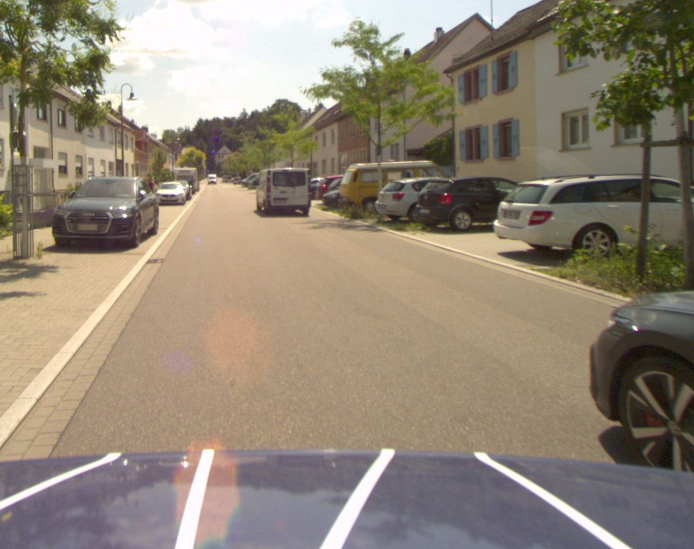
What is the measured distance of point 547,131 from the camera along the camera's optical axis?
2253cm

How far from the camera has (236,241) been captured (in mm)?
13842

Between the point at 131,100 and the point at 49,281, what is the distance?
23.5 m

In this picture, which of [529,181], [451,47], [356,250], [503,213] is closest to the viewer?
[503,213]

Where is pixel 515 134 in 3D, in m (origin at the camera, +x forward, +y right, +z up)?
(24.51, 6.81, 6.06)

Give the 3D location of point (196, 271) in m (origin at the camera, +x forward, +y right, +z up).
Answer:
(9.45, -2.74, 0.01)

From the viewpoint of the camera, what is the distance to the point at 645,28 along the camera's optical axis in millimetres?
7841

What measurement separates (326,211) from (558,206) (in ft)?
51.6

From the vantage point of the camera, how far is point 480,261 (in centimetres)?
1149

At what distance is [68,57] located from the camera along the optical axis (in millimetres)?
9376

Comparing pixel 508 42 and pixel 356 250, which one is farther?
pixel 508 42

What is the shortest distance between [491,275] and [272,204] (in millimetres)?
11817

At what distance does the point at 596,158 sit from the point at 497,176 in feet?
21.0

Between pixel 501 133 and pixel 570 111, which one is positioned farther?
pixel 501 133

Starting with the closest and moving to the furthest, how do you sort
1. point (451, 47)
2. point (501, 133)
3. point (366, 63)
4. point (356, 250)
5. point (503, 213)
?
point (503, 213) < point (356, 250) < point (366, 63) < point (501, 133) < point (451, 47)

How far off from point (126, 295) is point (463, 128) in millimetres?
24643

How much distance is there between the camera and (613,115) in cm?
852

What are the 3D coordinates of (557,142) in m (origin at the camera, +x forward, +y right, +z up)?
(22.05, 7.53, 5.09)

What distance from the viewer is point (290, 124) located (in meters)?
40.1

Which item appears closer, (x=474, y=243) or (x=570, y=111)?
(x=474, y=243)

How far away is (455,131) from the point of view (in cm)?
2975

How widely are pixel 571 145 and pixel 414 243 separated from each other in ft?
34.4

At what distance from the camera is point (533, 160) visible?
23.6 meters
